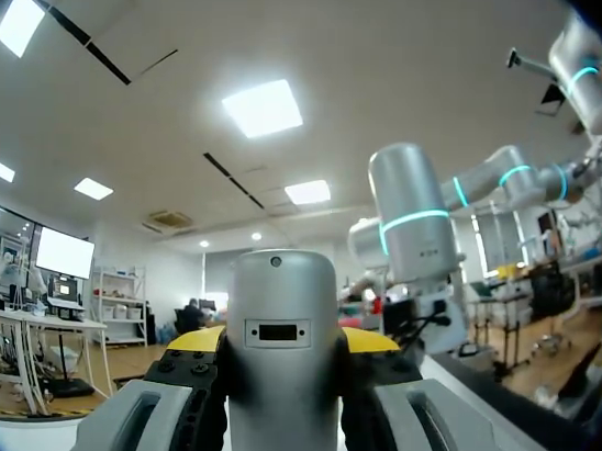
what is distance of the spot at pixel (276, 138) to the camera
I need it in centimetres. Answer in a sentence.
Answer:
Looking through the camera, the spot at pixel (276, 138) is about 241 cm away.
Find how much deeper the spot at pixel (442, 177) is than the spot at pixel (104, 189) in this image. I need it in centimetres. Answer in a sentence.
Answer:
The distance from the camera to the spot at pixel (442, 177) minus the distance to the spot at pixel (104, 189) comes out to 69 cm.
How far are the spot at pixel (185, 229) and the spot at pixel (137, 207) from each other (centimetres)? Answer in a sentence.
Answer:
The 3D distance between the spot at pixel (185, 229) and the spot at pixel (137, 207) comes to 132 cm.
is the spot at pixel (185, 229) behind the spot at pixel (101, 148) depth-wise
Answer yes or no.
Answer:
Yes
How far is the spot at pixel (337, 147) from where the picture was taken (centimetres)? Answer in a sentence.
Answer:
The photo places the spot at pixel (337, 147) at a depth of 264 cm.
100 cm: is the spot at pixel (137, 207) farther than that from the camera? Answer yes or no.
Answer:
Yes
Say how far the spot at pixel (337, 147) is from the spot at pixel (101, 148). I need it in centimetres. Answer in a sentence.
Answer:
In the real scene, the spot at pixel (337, 147) and the spot at pixel (101, 148) are separated by 289 cm, point to point.
